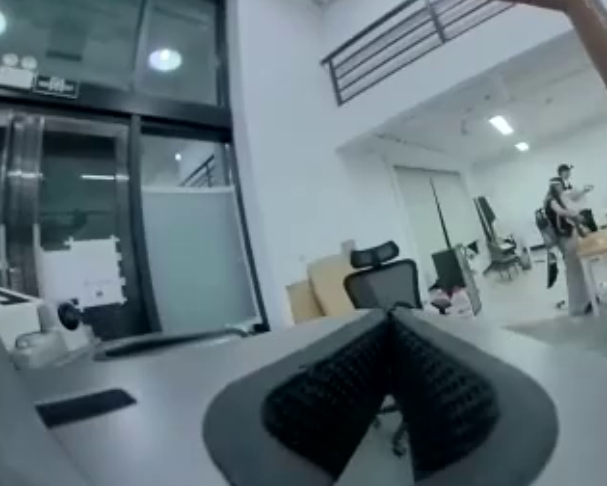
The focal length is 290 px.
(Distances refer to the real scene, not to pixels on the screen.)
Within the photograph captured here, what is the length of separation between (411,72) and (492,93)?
111.1 centimetres

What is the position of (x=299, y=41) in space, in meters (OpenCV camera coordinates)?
(-0.198, -2.849, 3.627)

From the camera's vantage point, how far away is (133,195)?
95.88 inches

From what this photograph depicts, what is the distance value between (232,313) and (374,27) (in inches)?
151.74

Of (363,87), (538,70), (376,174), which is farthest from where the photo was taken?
(376,174)

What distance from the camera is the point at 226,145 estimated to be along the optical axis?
3.205 metres

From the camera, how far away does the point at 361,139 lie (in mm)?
3610

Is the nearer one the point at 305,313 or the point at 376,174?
the point at 305,313

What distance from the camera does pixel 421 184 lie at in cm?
520.5

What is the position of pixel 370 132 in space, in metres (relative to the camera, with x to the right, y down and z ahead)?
(0.807, -1.367, 3.387)

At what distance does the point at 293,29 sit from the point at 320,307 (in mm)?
3742

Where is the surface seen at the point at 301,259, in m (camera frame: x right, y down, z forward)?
(-0.021, 0.170, 3.122)

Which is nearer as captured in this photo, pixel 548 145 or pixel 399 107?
pixel 399 107

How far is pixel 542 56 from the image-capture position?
189.9 cm

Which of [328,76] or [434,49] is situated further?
[328,76]

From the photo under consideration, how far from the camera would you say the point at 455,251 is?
4.359 meters

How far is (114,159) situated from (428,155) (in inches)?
198.33

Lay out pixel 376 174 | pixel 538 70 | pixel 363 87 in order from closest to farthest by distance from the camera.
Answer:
pixel 538 70 < pixel 363 87 < pixel 376 174

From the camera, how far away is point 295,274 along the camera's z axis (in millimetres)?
3039

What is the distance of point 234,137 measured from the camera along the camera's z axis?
123.87 inches

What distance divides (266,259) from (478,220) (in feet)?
18.521

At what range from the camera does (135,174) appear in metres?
2.461

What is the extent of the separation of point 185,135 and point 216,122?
0.356 m
